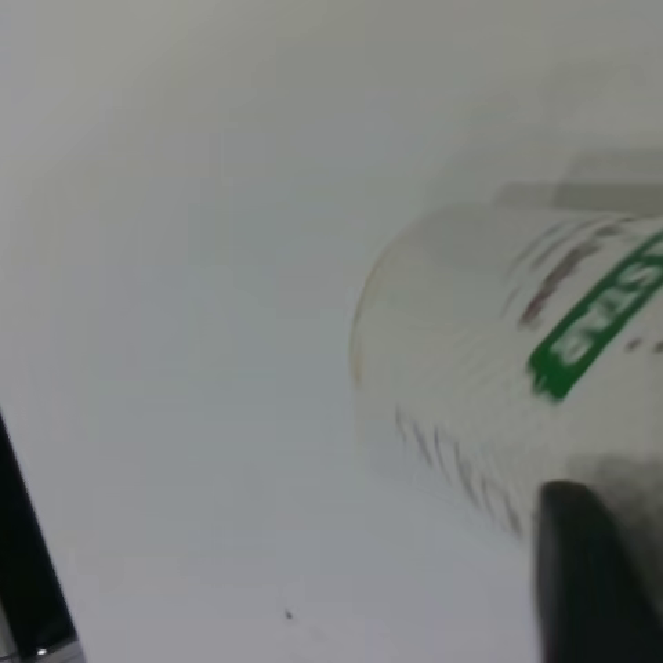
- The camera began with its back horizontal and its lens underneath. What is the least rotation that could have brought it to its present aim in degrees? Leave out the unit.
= 49
